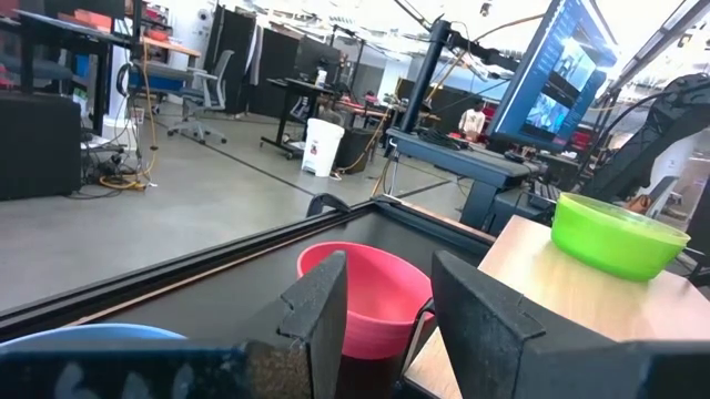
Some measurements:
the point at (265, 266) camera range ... 0.48 meters.
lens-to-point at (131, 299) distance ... 0.35 meters.
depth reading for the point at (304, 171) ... 4.15 meters.
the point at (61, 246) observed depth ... 1.75 meters.
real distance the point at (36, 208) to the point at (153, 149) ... 1.63 meters.
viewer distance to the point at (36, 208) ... 1.99 meters.
